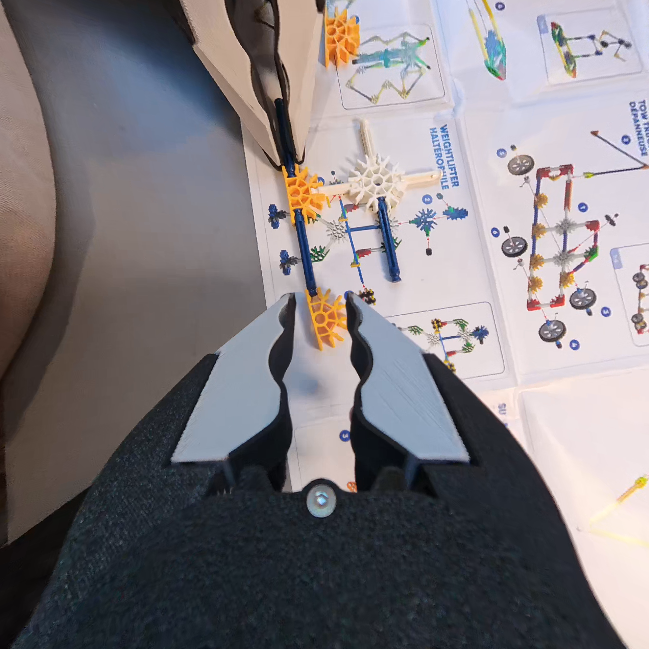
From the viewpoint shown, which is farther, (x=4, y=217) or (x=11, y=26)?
(x=11, y=26)

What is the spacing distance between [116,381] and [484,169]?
0.268 metres

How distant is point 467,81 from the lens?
187 millimetres

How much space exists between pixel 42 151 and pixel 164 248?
88 mm

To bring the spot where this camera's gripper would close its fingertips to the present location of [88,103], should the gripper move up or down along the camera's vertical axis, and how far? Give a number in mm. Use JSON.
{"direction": "up", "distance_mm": 127}

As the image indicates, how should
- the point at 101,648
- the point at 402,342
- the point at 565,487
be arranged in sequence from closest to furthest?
the point at 101,648, the point at 402,342, the point at 565,487

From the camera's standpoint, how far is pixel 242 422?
0.071 meters

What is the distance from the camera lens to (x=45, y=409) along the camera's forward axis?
6.17 inches

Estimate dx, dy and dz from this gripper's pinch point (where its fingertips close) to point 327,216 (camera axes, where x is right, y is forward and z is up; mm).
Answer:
(2, 23, 55)

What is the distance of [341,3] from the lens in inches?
7.40

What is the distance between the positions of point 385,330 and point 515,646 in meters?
0.081

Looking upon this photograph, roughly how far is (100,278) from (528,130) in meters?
0.294

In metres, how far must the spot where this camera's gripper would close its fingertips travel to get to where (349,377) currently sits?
0.051

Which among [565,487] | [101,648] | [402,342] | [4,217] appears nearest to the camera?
[101,648]

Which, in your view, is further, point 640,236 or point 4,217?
point 640,236

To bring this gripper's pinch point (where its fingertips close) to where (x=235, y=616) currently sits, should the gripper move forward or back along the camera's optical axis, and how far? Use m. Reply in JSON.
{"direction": "back", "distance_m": 0.114}

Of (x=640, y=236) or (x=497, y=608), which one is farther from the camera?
(x=640, y=236)

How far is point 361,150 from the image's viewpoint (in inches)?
7.09

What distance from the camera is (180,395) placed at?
0.078 m

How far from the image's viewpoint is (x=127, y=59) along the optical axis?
178 millimetres

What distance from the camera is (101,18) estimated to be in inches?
7.08

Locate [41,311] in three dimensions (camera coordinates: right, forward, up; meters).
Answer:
(-0.168, 0.162, 0.008)

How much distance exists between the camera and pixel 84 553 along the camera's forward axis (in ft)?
0.157

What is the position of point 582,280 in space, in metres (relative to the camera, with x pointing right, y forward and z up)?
(0.168, 0.177, 0.029)

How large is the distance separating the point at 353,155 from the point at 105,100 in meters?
0.163

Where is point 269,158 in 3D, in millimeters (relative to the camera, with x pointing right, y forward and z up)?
(-35, 172, 105)

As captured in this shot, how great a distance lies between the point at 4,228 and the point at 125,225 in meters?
0.051
